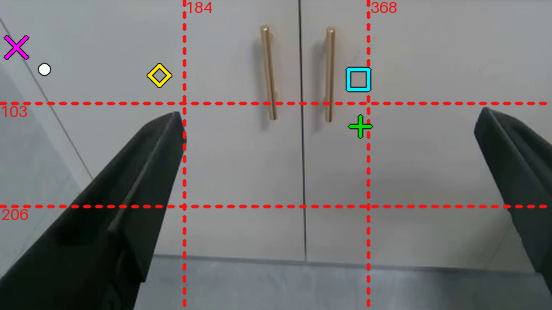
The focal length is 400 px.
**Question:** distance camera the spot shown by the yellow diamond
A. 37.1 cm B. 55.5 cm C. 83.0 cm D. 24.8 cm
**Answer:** B. 55.5 cm

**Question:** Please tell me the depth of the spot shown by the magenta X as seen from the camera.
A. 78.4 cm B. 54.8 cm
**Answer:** B. 54.8 cm

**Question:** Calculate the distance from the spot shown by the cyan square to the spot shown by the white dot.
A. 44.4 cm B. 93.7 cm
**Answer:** A. 44.4 cm

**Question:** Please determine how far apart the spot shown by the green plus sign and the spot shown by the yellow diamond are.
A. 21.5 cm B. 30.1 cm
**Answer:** B. 30.1 cm

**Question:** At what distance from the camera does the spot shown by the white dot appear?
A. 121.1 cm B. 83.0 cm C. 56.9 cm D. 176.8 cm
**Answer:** C. 56.9 cm

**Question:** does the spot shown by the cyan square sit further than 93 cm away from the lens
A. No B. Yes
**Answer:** A. No

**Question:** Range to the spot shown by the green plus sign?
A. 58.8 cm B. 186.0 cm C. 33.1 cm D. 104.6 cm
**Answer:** A. 58.8 cm

